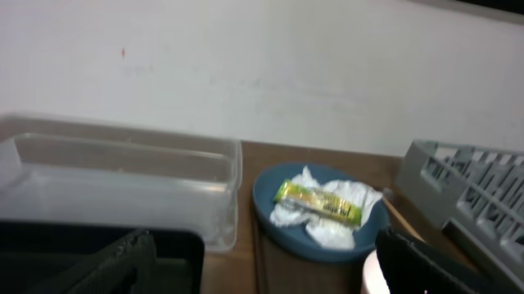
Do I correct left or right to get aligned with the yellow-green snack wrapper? right
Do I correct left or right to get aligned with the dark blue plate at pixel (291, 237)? right
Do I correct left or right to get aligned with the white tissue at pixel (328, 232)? right
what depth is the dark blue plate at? 33.1 centimetres
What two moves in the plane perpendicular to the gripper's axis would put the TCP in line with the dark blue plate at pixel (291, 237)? right: 3.5 centimetres, then down: 17.4 centimetres
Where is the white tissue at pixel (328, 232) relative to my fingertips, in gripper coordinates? right: 9.3 centimetres, then down: 20.5 centimetres, then forward: 21.8 centimetres
